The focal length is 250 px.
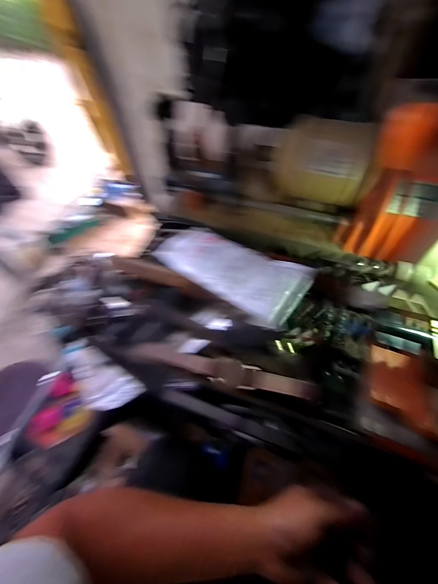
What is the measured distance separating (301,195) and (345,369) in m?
0.246

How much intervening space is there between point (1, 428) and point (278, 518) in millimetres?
1142

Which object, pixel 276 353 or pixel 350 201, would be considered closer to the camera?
pixel 276 353

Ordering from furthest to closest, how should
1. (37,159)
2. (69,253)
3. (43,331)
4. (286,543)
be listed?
(37,159) > (69,253) > (43,331) > (286,543)

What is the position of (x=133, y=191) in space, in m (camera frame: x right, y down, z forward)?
(-0.566, -0.666, 1.691)

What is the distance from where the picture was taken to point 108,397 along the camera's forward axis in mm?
570

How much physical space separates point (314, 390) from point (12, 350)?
147.2 centimetres

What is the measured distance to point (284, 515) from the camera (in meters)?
0.272

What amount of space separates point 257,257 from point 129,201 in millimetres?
1604

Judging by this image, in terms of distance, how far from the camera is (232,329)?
1.015 ft

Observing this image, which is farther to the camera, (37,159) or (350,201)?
(37,159)

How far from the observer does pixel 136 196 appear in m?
1.697

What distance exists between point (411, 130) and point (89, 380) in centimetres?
69.4

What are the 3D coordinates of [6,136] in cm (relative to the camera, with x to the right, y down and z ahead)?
(-159.1, -116.5, 190.8)

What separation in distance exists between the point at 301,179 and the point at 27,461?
1001 mm

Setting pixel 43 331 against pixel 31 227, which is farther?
pixel 31 227

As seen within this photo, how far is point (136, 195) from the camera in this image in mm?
1695

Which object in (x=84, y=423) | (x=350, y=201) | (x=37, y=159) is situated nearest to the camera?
(x=350, y=201)

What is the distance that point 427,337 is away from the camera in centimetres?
23.5

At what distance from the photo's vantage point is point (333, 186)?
34.8 cm

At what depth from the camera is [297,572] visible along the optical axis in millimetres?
260

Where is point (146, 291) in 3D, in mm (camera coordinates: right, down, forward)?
(-110, 0, 383)

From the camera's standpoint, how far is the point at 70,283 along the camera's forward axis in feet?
4.134
